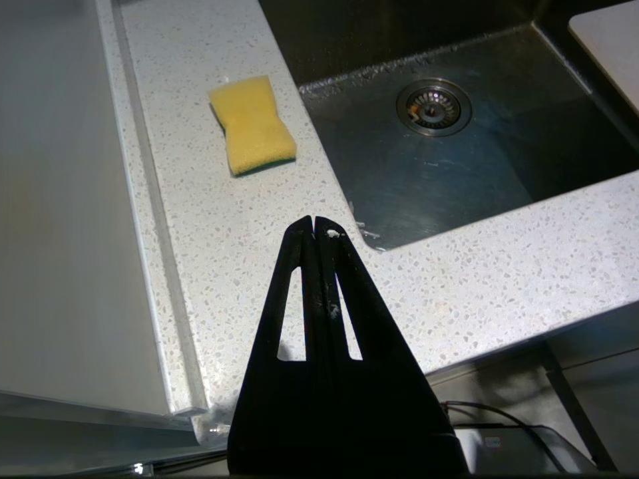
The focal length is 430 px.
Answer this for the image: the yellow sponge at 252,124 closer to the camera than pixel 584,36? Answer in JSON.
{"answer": true}
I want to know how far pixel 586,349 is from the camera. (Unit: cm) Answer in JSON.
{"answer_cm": 95.8}
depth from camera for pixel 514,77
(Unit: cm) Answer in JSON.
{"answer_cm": 73.5}
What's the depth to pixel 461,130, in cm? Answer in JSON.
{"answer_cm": 70.0}
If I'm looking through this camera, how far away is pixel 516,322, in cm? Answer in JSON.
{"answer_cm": 33.5}
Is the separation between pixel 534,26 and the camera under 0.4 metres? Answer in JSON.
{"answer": false}
